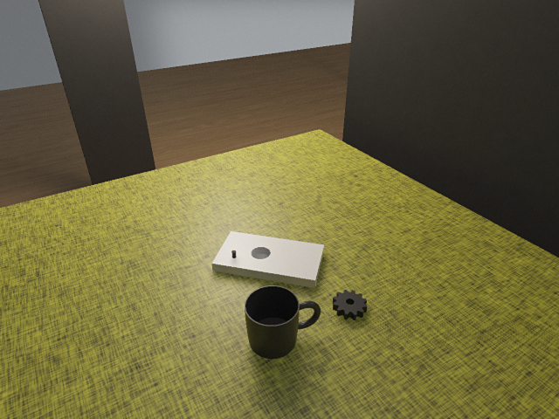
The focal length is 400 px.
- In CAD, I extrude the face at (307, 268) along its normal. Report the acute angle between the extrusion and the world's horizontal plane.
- 90°.
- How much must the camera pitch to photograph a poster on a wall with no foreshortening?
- 33°.
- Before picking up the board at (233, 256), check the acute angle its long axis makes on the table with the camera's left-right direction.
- 14°.
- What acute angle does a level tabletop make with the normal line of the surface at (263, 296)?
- 1°.
